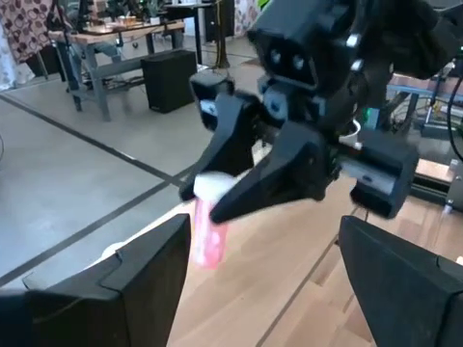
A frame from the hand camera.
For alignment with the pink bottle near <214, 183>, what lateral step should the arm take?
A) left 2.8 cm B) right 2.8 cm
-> A) left 2.8 cm
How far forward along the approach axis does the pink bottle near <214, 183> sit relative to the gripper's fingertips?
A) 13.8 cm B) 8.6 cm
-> B) 8.6 cm
